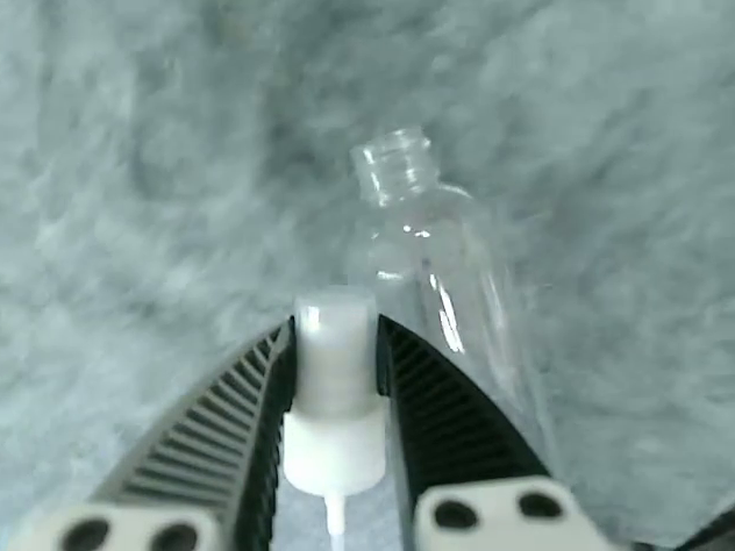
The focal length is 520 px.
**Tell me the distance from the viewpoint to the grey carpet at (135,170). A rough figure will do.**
around 14 cm

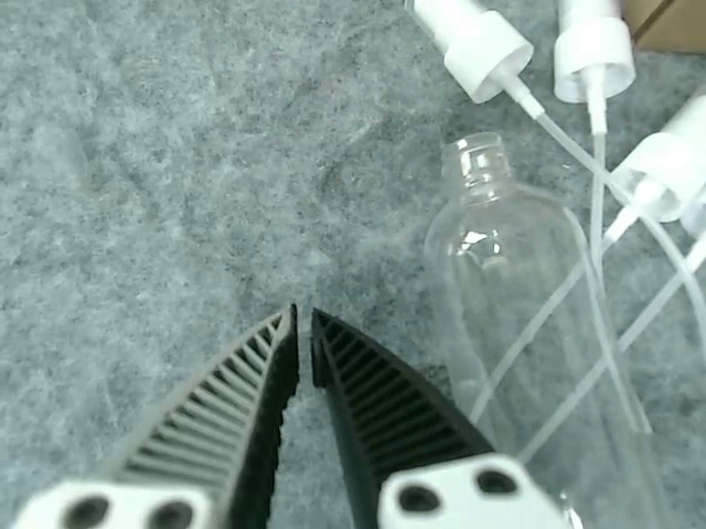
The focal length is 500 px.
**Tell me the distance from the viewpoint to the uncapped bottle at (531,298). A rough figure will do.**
around 15 cm

